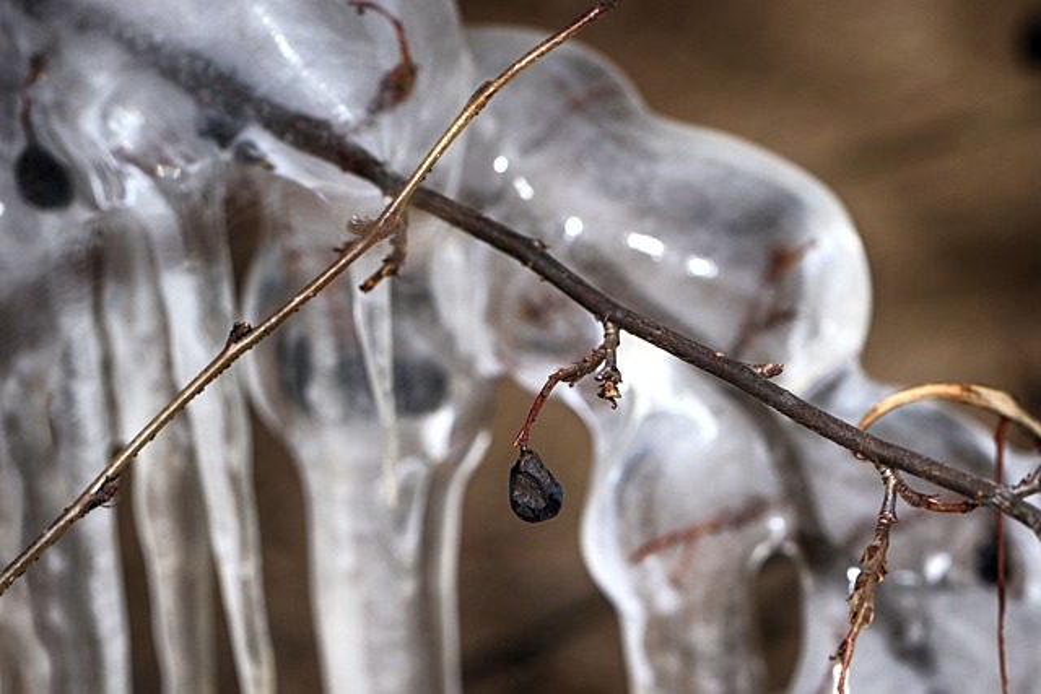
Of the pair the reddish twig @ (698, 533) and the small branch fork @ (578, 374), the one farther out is the reddish twig.
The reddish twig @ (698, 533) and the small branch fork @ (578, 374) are 8.8 centimetres apart.
